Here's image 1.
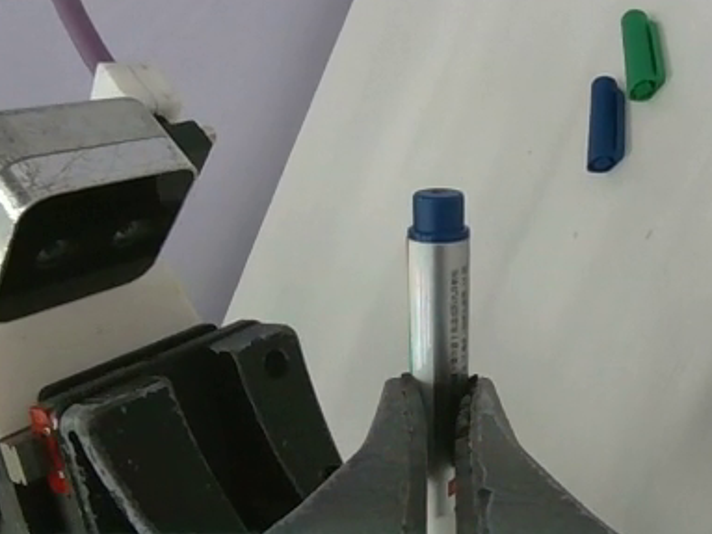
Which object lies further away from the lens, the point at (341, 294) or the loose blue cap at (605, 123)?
The point at (341, 294)

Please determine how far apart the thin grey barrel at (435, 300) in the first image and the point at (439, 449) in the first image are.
3.7cm

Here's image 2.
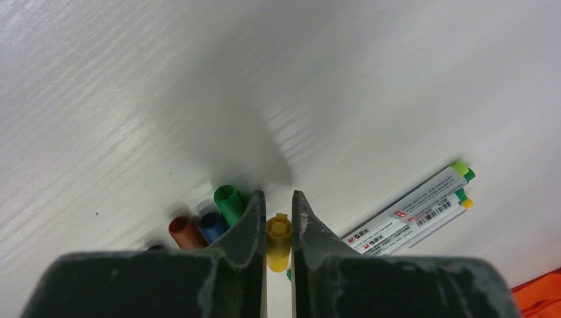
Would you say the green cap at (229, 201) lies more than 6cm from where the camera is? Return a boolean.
True

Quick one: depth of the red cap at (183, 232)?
13.6cm

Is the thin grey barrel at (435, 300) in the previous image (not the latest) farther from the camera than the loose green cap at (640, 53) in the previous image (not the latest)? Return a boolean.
False

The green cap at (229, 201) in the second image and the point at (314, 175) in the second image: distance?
4.8cm

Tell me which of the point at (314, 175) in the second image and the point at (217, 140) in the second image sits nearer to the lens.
The point at (217, 140) in the second image

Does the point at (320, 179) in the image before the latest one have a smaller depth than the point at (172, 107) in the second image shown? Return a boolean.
False

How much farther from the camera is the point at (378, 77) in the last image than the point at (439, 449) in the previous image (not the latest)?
2.5cm

